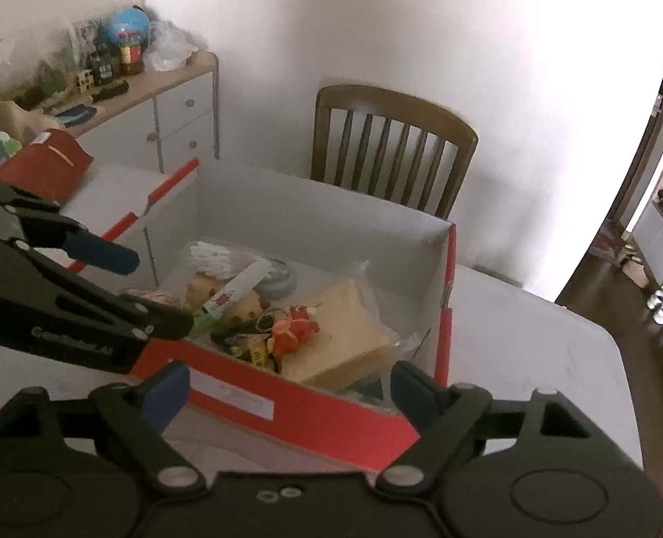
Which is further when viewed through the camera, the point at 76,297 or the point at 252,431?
the point at 252,431

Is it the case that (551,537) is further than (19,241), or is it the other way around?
(19,241)

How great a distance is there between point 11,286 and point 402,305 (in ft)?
1.21

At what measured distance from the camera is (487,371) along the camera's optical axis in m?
0.36

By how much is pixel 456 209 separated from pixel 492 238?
160 mm

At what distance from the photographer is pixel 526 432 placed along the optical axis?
2.67 inches

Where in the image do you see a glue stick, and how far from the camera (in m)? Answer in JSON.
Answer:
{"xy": [233, 291], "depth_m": 0.317}

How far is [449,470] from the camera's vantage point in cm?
6.2

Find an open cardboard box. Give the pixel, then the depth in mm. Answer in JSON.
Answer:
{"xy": [300, 406], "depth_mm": 225}

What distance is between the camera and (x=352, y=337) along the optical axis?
0.888 ft

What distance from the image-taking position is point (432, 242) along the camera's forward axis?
36.8cm

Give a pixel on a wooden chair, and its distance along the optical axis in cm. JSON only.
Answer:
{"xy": [395, 153], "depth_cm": 106.3}

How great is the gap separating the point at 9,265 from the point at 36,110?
858mm

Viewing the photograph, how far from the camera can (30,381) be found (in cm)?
26.6

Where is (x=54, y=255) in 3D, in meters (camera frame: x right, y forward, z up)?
(-0.343, 0.385, 0.019)

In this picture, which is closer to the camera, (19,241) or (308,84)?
(19,241)

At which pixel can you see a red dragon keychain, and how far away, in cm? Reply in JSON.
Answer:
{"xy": [294, 330], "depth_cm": 28.3}

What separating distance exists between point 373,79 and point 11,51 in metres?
0.95

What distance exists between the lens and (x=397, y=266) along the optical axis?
0.40 metres

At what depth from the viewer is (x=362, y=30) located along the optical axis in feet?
2.88

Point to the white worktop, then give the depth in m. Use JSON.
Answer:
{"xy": [530, 337], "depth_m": 0.405}

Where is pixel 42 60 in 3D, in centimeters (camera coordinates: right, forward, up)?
(-69.3, 63.4, 52.8)
